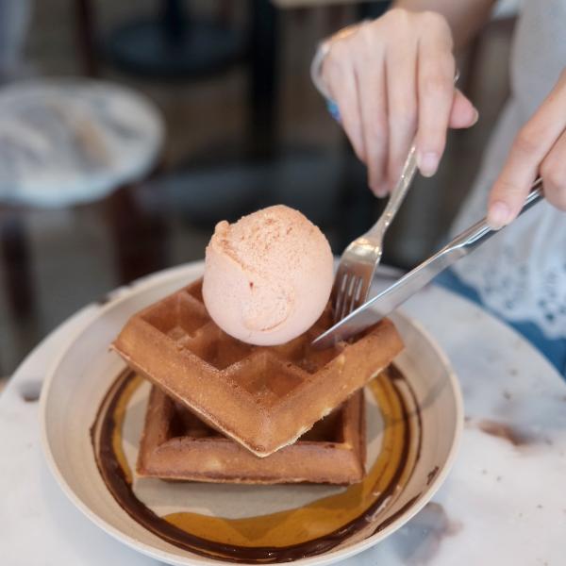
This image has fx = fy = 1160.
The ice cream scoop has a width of 6 centimetres.
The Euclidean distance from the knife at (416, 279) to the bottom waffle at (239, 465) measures 13 centimetres.
